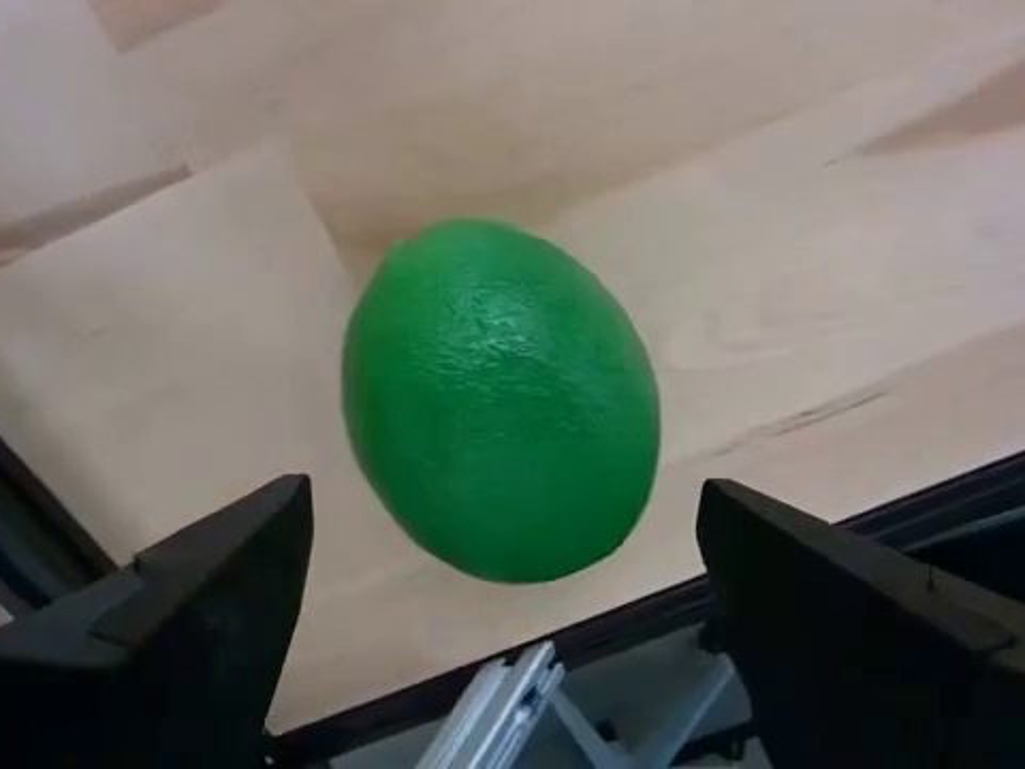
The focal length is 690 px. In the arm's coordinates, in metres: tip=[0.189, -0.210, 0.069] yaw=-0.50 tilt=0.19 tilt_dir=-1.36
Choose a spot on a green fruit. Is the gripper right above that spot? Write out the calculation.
Green fruit: at (500, 398)
Going straight down, the gripper lands at: (496, 433)
Error right in the image ≈ 0.002 m
Error up in the image ≈ 0.005 m
Image right, in the arm's axes = (cos(yaw), sin(yaw)) = (cos(-0.50), sin(-0.50)) = (0.878, -0.479)
Image up, in the arm's axes = (-sin(yaw), cos(yaw)) = (0.479, 0.878)
Move = error right × image right + error up × image up = 0.002 × (0.878, -0.479) + 0.005 × (0.479, 0.878) = (0.004, 0.003) m
Goal = tip + move = (0.189, -0.210) + (0.004, 0.003) = (0.193, -0.207) m
Distance to move = √(0.004² + 0.003²) = 0.005 m
Lined up (within 0.02 m)? 0.005 < 0.02, so yes
